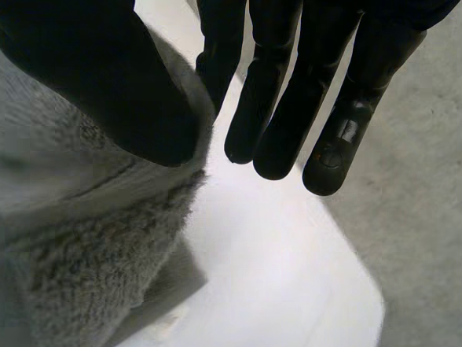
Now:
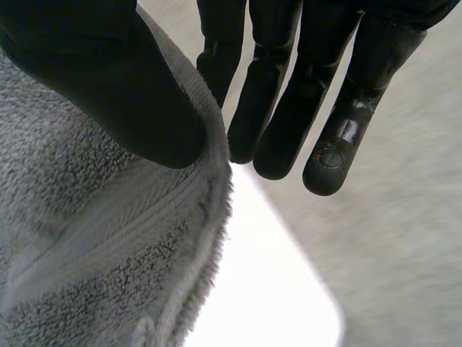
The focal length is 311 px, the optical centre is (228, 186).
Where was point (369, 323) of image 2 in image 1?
[415, 305]
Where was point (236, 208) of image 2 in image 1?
hidden
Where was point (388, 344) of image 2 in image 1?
[438, 328]
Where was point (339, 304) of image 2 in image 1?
[380, 284]
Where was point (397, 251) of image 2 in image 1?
[452, 224]
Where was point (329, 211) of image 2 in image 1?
[371, 180]
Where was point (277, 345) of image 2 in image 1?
[316, 329]
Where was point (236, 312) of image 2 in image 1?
[270, 291]
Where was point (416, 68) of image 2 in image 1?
out of view
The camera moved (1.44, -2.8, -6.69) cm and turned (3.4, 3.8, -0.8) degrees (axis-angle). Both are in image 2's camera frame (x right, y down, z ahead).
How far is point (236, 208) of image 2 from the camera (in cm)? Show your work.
Same point in image 1: hidden, so can't triangulate
Depth by eye ≈ 65.4 cm
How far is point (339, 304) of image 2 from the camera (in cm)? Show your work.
Same point in image 1: (380, 284)
Lens distortion: small
Without the rotation = (380, 284) rotated by (-3.4, -3.8, 0.8) degrees = (357, 303)
Shift in x = 357 − 339 = 18 px
Pixels from centre = 357 − 228 = 129 px
Depth = (focal length × move right − pixels from centre × move ahead) / shift = (311 × 1.44 − 129 × (-6.69)) / 18 = (447.84 − (-863.01)) / 18 = 1310.85 / 18 = 72.8 cm
